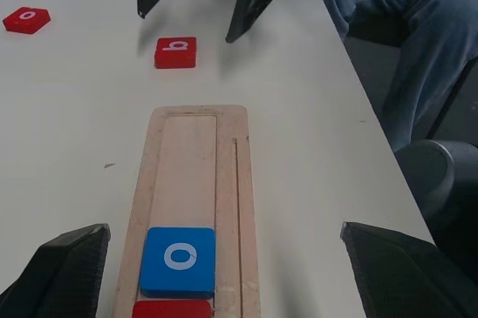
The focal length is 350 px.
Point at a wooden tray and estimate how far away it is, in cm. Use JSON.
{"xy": [194, 184], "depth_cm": 18.4}
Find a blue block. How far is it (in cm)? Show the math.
Location: (178, 263)
Edge pixels: (142, 261), (215, 263)
Size in pixels = √((215 - 142)² + (263 - 261)²) = 73 px
True size ≈ 3.1 cm
Distance from the camera = focal length × true size / size in pixels = 350 × 3.1 / 73 = 14.9 cm
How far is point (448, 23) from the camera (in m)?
0.837
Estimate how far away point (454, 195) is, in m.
0.311
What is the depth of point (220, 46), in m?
0.279
